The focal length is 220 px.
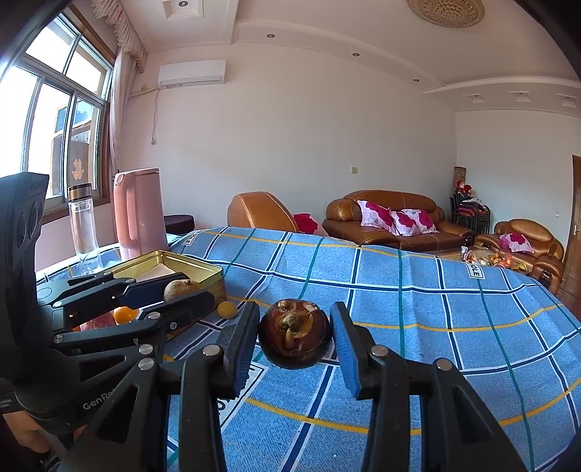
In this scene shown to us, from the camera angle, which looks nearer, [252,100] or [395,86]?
[252,100]

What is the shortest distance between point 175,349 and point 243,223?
1.320 meters

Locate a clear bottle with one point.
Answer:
(84,225)

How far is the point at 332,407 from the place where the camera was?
15.9cm

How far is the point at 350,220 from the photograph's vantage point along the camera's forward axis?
8.107 ft

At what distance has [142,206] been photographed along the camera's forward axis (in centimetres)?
41.9

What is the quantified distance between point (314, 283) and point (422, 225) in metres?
2.676

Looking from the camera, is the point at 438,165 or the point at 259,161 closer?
the point at 259,161

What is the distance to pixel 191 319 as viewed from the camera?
123mm

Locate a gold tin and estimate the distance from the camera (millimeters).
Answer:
(189, 267), 377 millimeters

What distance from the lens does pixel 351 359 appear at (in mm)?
74

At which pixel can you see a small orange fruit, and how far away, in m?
(228,309), 0.288 m

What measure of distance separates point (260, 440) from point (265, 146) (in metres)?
2.643

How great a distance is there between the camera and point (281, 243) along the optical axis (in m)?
0.448

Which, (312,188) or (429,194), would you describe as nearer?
(312,188)

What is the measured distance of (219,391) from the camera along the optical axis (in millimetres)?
63

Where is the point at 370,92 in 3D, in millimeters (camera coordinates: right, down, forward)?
(1110, -2271, 2485)

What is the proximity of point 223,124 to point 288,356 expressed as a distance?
265.4cm

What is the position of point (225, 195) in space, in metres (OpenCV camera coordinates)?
(-0.773, -0.626, 2.428)

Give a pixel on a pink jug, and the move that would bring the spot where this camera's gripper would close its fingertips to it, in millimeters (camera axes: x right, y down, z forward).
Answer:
[140,211], offset (-348, -125, 286)

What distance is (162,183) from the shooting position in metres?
2.161
